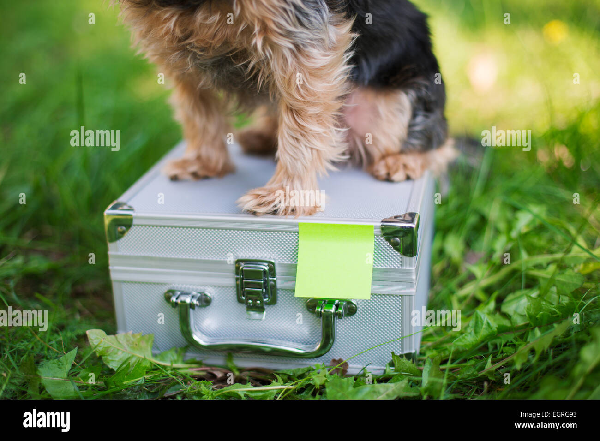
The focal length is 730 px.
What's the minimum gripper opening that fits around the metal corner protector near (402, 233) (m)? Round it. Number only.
0.04

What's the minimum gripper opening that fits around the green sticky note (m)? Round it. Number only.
0.08

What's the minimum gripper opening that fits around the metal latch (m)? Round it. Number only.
0.04

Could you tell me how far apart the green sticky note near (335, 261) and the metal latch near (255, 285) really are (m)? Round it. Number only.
0.09

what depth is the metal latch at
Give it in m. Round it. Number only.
0.75

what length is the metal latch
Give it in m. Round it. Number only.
0.06

